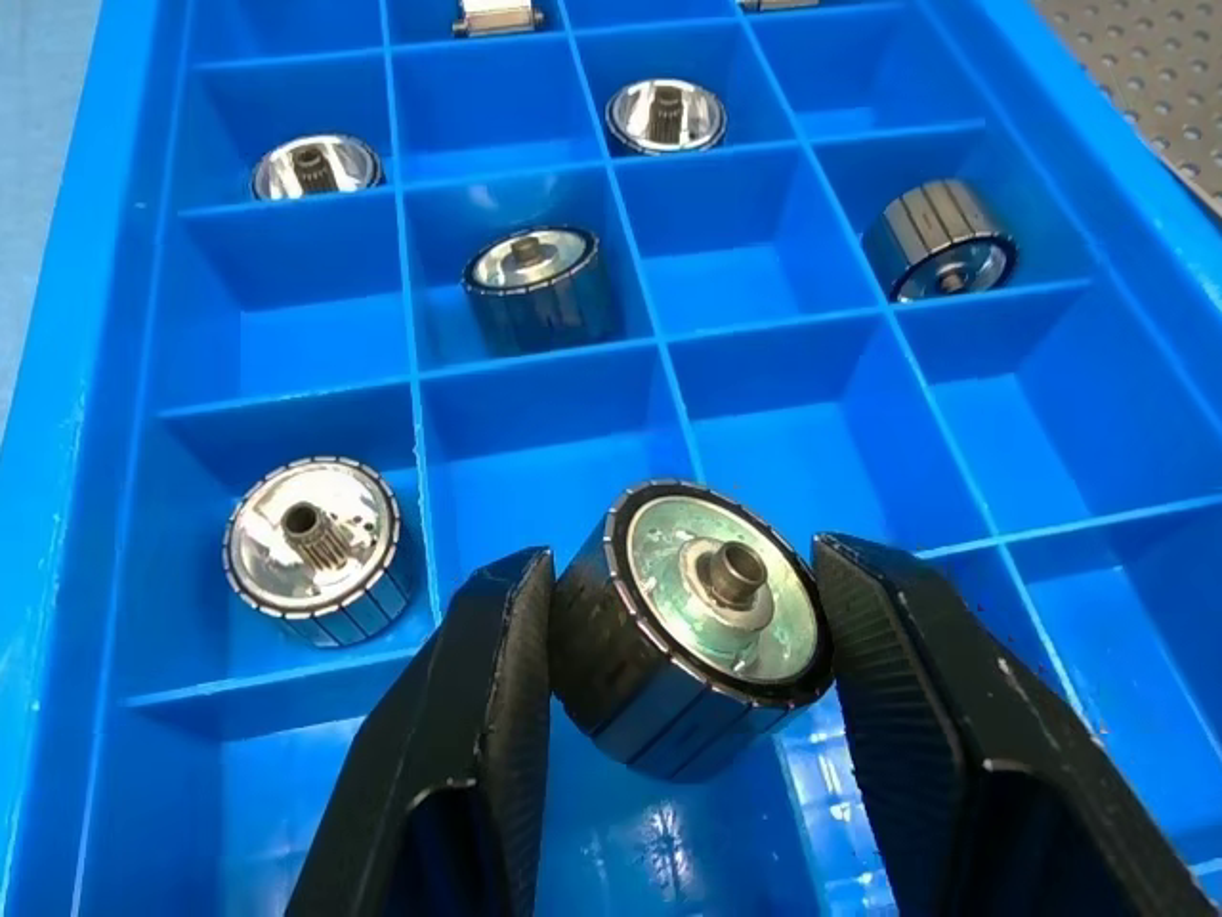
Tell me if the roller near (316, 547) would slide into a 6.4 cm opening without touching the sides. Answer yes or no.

yes

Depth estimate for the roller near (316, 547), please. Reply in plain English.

Seen from the camera, the roller near (316, 547) lies at a depth of 13.3 cm.

